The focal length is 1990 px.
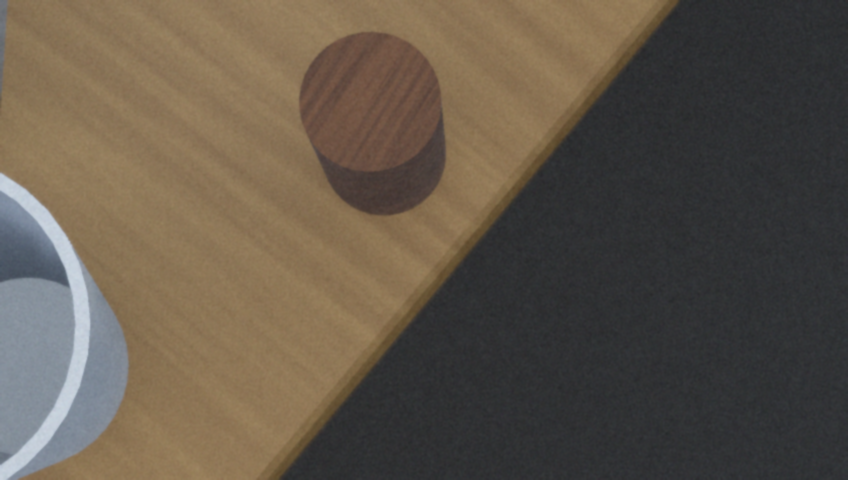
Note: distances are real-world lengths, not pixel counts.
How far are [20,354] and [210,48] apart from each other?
9.3 cm

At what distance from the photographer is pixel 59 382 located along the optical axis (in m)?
0.507

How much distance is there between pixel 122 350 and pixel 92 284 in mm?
63

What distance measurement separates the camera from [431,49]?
0.520 m

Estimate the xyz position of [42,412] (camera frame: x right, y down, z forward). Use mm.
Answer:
(-97, 44, 506)

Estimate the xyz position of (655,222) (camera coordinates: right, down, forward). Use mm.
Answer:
(153, -12, 1319)

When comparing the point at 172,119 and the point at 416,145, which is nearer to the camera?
the point at 416,145

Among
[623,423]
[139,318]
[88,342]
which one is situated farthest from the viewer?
[623,423]

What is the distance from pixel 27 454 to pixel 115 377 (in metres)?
0.076

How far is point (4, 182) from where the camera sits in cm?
40.9

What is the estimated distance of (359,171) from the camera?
1.471 ft

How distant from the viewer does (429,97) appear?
1.474 feet

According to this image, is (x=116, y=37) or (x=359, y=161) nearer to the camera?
(x=359, y=161)

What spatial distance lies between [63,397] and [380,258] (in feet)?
0.424

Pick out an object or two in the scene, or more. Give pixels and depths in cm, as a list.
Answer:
- cylinder (375, 122): 44.9 cm

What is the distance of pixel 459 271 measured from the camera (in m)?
1.318

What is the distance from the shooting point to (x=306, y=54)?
0.521m

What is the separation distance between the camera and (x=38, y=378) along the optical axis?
0.507 metres
